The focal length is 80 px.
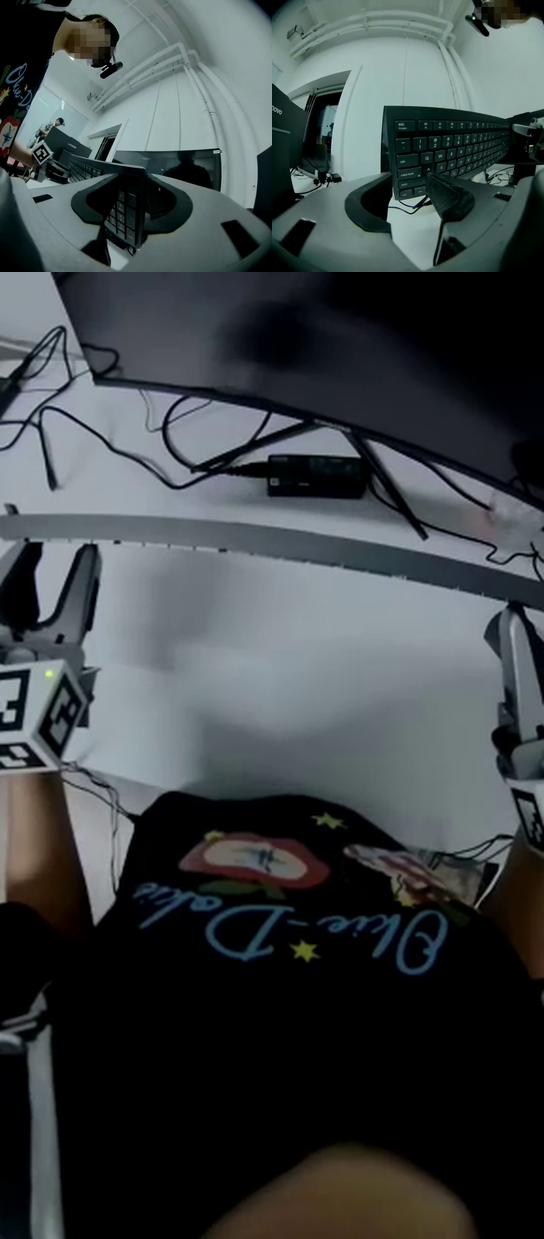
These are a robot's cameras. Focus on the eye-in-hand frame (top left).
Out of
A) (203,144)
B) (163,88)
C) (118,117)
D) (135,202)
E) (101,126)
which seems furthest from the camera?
(101,126)

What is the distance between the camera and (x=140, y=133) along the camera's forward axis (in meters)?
0.911

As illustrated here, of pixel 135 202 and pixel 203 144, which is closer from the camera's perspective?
pixel 135 202

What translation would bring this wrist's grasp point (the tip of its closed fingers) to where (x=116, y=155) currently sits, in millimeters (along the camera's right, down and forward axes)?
(-136, 99, 476)

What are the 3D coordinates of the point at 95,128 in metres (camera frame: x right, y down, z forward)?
(-1.294, -0.228, 2.375)

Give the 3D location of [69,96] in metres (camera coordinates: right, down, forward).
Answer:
(-2.499, -1.479, 2.289)

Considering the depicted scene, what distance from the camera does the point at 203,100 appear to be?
1.610 feet

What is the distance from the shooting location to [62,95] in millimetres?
2120

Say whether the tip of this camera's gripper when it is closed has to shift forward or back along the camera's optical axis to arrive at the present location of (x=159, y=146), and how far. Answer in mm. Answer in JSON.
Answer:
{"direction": "forward", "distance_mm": 552}

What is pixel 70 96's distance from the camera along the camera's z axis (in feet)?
7.587

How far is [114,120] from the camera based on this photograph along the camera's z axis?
1637 millimetres

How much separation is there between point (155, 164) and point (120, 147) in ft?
2.351

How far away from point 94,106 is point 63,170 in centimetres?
303.9

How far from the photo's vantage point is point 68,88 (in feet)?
7.094

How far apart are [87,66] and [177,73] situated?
2886 mm

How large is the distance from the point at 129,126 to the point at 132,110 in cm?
39.1

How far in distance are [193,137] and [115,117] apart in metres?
1.499

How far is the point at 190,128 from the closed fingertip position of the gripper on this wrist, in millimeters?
636

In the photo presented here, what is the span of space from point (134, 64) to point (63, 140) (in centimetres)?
235.0

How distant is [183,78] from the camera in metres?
0.948

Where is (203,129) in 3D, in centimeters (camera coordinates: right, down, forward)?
(48.0, -4.2, 48.3)

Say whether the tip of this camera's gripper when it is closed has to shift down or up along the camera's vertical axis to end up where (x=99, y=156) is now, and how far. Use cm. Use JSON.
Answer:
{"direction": "down", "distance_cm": 40.1}

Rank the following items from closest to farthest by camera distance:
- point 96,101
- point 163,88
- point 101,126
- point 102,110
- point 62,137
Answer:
1. point 62,137
2. point 163,88
3. point 101,126
4. point 96,101
5. point 102,110

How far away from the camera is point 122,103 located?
79.21 inches

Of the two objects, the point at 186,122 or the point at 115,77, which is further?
the point at 115,77

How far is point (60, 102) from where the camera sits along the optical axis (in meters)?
2.123

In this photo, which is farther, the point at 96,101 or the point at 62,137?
the point at 96,101
